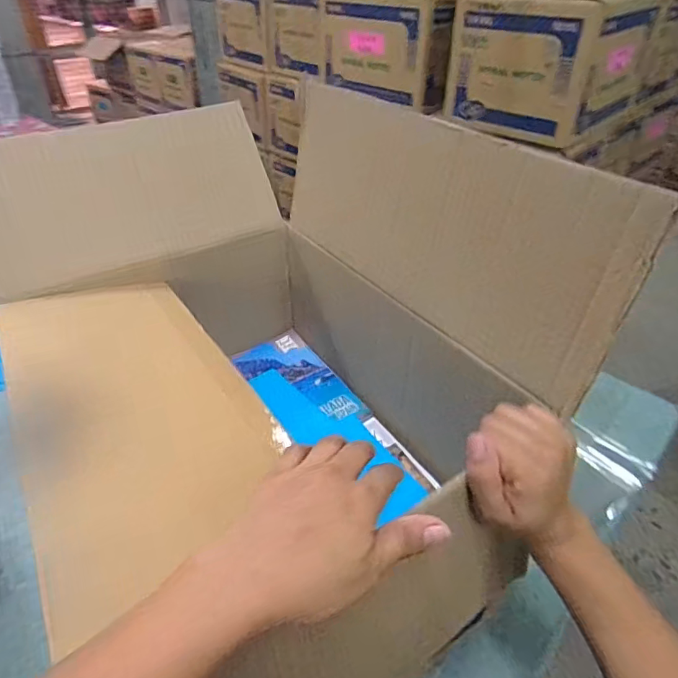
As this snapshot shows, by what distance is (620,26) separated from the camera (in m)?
1.18

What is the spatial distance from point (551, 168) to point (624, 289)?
0.09 meters

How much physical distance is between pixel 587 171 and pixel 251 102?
2045 mm

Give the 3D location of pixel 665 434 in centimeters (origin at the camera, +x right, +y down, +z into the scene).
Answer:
(49.2, 14.3, 75.9)

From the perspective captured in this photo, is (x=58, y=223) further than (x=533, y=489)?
Yes

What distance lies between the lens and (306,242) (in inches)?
23.92

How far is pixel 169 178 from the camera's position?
0.61 meters

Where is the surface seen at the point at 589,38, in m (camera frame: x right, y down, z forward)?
(0.542, -0.649, 1.036)

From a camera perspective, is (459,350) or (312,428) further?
(312,428)

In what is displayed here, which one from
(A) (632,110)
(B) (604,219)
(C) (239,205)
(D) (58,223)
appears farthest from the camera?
(A) (632,110)

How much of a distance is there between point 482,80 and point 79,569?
1.34 meters

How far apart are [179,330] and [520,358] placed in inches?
12.37

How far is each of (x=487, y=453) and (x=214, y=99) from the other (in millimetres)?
2723

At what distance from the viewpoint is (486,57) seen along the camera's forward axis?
3.913 feet

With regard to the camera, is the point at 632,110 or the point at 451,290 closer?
the point at 451,290

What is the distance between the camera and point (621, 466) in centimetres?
69.8

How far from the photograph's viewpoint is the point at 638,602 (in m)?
0.34

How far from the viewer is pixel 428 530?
0.28 meters

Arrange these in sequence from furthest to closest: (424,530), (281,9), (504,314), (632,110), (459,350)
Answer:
1. (281,9)
2. (632,110)
3. (459,350)
4. (504,314)
5. (424,530)

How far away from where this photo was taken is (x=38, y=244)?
54.1cm

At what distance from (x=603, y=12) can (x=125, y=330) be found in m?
1.14

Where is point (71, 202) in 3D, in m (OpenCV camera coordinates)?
(-0.311, -0.159, 0.560)

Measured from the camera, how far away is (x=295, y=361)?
0.68 meters
